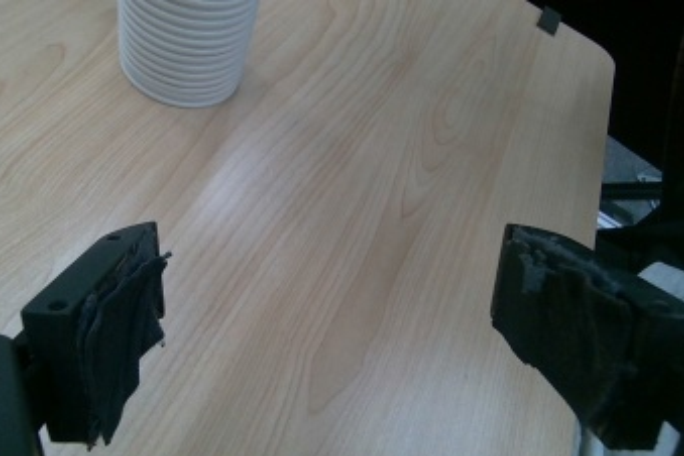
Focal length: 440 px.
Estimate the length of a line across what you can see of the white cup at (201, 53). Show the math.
Real size: about 7.1 cm
Edge pixels: (120, 53), (247, 53)
Size in pixels = 247 - 120 = 127 px
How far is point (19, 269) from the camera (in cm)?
18.7
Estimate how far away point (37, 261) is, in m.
0.190
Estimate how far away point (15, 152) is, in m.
0.212
